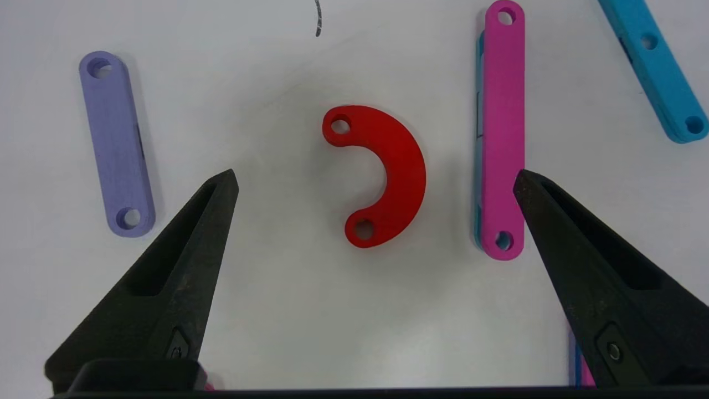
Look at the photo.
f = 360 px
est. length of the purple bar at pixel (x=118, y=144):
3 inches
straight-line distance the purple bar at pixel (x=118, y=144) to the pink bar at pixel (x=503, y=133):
7 inches
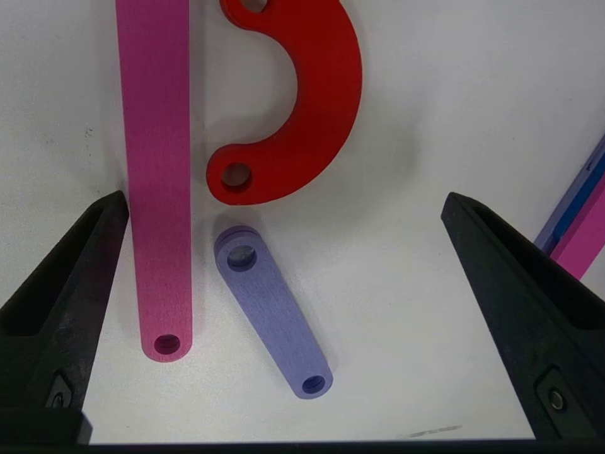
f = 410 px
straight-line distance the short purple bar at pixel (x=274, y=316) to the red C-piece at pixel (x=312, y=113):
3 inches
